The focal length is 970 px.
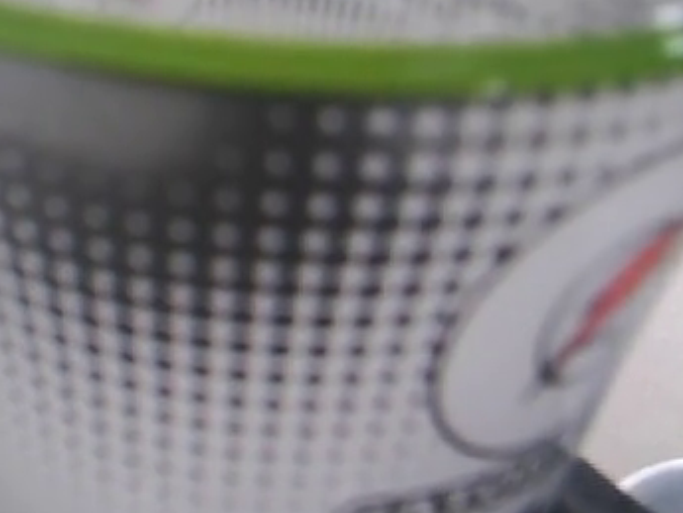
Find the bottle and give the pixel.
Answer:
(272, 254)

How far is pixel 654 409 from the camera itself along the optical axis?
21.3 centimetres

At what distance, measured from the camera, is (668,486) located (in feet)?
0.61

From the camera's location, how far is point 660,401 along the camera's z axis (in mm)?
214

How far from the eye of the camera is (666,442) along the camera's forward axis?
0.20m
